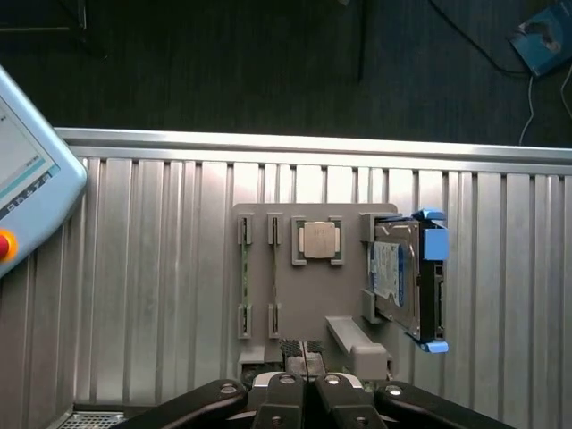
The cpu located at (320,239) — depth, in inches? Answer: Depth: 16.8 in.
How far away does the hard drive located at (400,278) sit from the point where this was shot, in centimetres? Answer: Estimated at 33.1 cm.
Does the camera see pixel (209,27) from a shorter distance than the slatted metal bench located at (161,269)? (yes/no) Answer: No.
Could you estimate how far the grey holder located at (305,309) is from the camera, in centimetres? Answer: Maybe 43.5 cm.
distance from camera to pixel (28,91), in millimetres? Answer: Depth: 1252 mm.
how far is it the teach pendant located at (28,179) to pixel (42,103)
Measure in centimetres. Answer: It comes to 109.8 cm.
